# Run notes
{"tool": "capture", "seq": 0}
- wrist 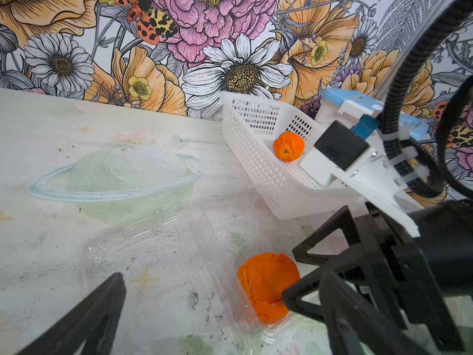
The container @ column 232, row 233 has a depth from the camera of 30.5 centimeters.
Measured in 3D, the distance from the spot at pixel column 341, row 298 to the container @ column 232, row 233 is 22.9 centimeters.
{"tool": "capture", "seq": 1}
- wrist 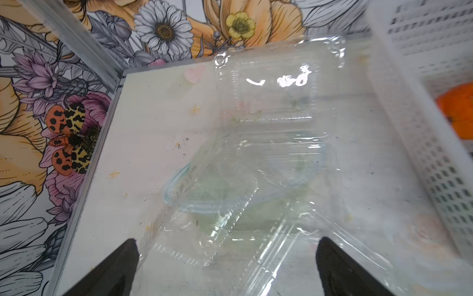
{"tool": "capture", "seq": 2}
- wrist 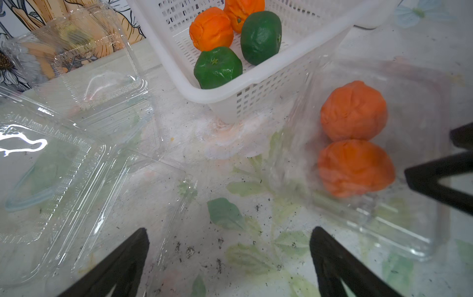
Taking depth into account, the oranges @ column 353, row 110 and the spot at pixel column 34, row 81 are 67.9 centimeters apart.
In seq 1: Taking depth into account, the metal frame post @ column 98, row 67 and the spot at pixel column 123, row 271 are 51.1 centimeters apart.
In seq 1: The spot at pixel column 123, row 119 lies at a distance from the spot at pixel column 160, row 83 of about 11.6 centimeters.
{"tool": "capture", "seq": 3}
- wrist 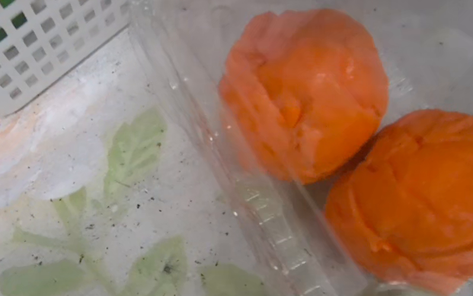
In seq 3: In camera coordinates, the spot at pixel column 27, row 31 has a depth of 16.5 centimeters.
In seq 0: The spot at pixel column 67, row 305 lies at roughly 18.0 centimeters from the camera.
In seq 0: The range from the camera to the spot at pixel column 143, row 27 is 43.0 centimeters.
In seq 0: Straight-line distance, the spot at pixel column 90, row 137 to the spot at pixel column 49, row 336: 38.0 centimeters.
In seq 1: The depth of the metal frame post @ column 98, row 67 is 43.2 centimeters.
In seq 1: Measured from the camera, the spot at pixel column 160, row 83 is 43.0 centimeters away.
